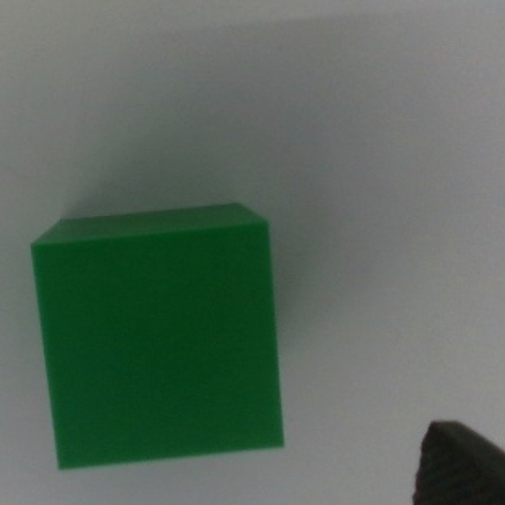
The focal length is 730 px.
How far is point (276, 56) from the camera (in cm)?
19.3
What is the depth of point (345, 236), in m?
0.200
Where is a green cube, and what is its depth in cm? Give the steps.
Position in the image: (153, 278)
Opposite edges: (45, 346), (272, 322)
Apparent span = √((272 − 45)² + (346 − 322)²) = 228 px
True span ≈ 4.7 cm
Depth = focal length × true span ÷ apparent span = 730 × 4.7 ÷ 228 = 15.0 cm
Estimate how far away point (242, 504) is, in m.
0.212
